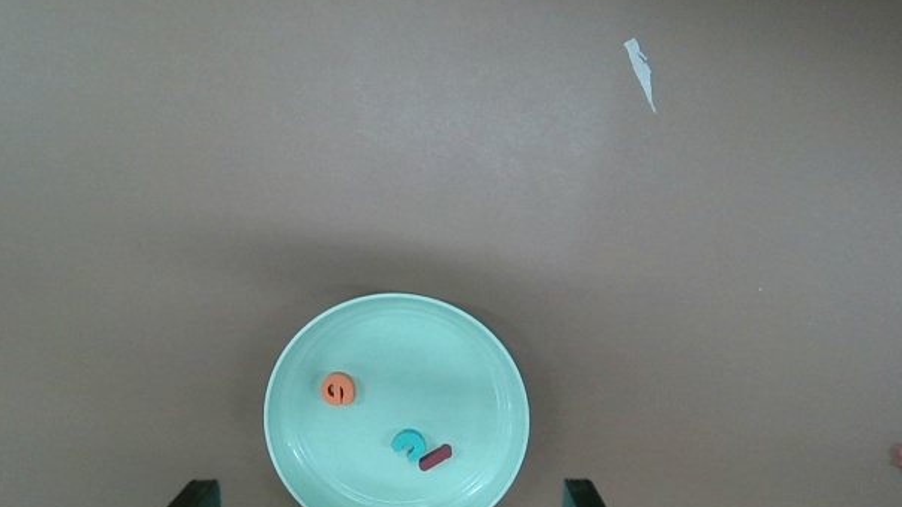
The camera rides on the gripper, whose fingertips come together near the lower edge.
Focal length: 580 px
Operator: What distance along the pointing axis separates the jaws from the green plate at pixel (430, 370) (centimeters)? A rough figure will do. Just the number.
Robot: 28
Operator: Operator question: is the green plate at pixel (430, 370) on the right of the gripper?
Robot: yes
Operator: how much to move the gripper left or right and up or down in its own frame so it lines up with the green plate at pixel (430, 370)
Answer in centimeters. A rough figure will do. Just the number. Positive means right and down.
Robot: 1, 4
